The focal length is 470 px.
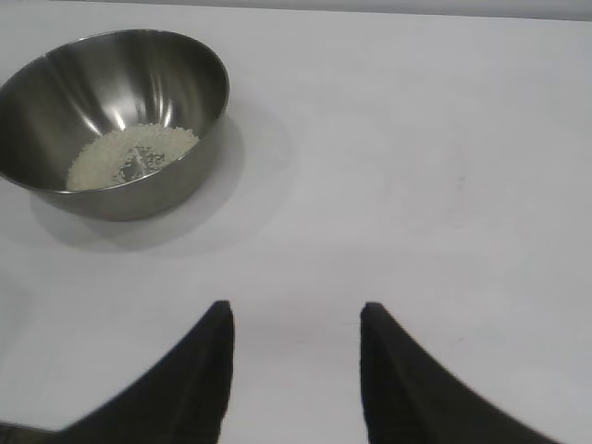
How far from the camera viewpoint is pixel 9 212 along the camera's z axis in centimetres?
44.5

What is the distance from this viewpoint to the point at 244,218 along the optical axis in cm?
42.7

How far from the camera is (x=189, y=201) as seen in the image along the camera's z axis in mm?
445

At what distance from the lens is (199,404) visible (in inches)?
3.30

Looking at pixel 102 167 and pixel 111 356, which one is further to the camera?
pixel 102 167

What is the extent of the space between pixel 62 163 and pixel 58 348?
0.601ft

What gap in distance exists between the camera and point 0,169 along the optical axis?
36.8cm

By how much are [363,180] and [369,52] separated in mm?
214

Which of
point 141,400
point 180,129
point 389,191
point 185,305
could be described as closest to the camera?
point 141,400

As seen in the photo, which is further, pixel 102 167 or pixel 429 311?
pixel 102 167

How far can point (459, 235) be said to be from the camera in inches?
15.90

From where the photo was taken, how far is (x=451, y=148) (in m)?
0.470

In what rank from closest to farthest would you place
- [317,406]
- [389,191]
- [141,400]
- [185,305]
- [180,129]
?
1. [141,400]
2. [317,406]
3. [185,305]
4. [389,191]
5. [180,129]

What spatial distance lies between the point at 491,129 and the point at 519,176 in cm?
6.7

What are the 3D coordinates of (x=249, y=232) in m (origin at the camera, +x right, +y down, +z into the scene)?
(-0.044, 0.018, 0.417)

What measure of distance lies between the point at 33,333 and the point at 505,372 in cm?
34.8

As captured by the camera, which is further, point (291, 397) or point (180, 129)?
point (180, 129)

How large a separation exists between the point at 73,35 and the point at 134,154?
299 mm

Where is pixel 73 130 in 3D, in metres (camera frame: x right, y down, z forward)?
(-0.224, -0.081, 0.475)

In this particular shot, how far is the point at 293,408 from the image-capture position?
322 millimetres

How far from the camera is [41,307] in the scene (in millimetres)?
381

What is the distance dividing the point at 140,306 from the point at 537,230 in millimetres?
333

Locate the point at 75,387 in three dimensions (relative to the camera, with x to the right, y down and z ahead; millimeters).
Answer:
(-158, 124, 340)
